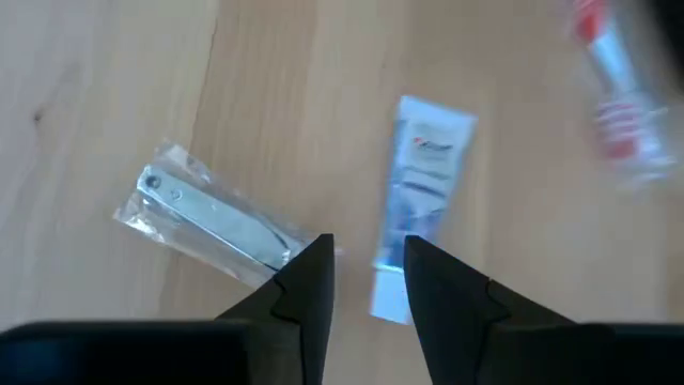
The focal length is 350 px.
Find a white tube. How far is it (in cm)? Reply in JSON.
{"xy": [420, 194], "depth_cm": 14.5}
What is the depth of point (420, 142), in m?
0.158
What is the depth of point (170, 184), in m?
0.146
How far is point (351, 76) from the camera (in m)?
0.166
